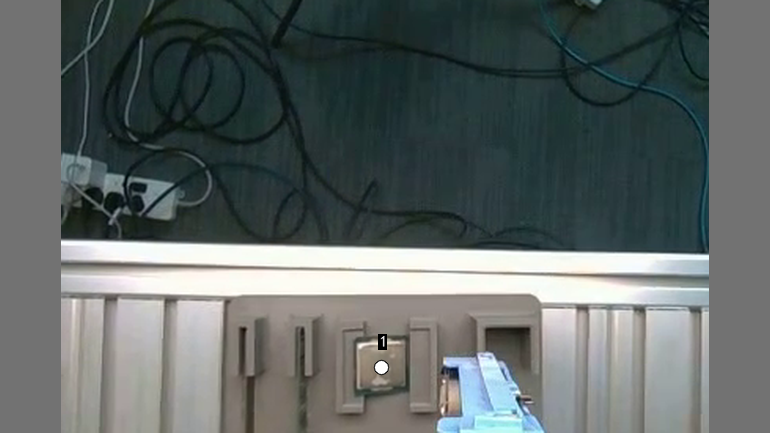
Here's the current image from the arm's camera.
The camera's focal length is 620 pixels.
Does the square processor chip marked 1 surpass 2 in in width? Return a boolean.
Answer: false
